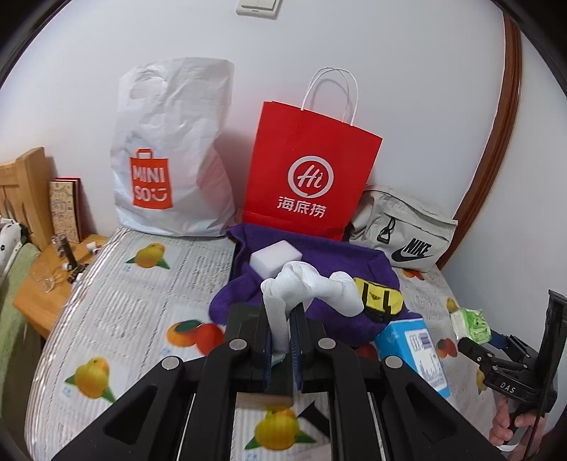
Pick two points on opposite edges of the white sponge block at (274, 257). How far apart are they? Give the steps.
Actual size ≈ 8.5 cm
Edges: (254, 271), (293, 246)
Size in the image = √((293 − 254)² + (271 − 246)²) = 46 px
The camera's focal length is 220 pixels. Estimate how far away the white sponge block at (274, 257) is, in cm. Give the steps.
Depth = focal length × actual size / size in the image = 220 × 8.5 / 46 = 40.7 cm
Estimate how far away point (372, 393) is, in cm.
6.2
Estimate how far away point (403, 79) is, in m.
0.349
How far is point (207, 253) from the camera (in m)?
0.391
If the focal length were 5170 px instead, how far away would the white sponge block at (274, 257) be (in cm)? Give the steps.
Depth = focal length × actual size / size in the image = 5170 × 8.5 / 46 = 955.3 cm
